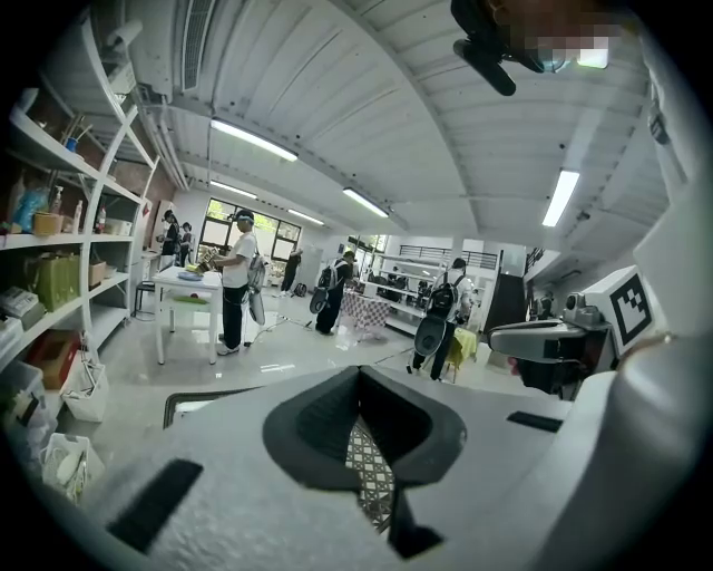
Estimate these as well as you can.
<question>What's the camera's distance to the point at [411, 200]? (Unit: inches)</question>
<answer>Roughly 121.2 inches.</answer>
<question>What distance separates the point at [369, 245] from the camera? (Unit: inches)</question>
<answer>Roughly 225.0 inches.</answer>
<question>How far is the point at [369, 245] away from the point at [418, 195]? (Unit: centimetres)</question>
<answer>Roughly 297.0 centimetres.</answer>
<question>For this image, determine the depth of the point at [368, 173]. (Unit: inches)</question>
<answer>Roughly 101.8 inches.</answer>
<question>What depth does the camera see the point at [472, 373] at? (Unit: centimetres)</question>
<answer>Roughly 226.6 centimetres.</answer>
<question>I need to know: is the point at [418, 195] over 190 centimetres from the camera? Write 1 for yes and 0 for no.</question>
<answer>1</answer>
